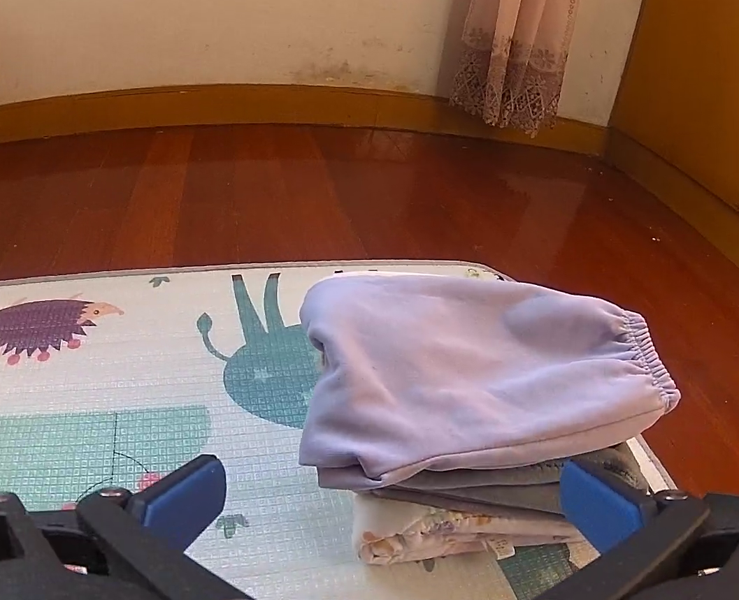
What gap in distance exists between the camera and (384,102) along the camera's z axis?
1.238m

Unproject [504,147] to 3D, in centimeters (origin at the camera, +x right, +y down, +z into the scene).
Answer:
(35.3, -41.0, 131.4)

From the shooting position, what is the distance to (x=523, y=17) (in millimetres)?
1028

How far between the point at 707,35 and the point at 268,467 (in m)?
1.348

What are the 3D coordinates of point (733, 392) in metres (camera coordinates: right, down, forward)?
(0.532, 0.126, 0.620)

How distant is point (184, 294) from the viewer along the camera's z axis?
24.23 inches

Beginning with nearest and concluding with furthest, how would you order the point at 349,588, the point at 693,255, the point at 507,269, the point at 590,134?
1. the point at 349,588
2. the point at 507,269
3. the point at 693,255
4. the point at 590,134

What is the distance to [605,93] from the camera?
1340mm

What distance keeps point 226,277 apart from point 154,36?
0.752m

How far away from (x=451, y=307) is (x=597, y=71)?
1270mm

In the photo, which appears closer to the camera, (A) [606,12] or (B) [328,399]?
(B) [328,399]

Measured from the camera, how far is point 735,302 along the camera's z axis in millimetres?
852

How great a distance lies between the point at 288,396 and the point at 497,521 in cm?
24.1

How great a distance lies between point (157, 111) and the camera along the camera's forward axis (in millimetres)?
1108

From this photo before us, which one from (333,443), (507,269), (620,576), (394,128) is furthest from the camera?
(394,128)

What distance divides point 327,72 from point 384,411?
1.077 metres

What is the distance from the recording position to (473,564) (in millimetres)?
377

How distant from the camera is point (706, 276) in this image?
36.10 inches

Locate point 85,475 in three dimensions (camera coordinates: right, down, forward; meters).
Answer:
(-0.252, 0.149, 0.391)

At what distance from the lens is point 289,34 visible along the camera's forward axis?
109.9 centimetres

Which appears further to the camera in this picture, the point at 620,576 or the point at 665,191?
the point at 665,191

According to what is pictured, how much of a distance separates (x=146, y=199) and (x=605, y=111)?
4.187 ft

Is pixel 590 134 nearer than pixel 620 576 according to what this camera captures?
No
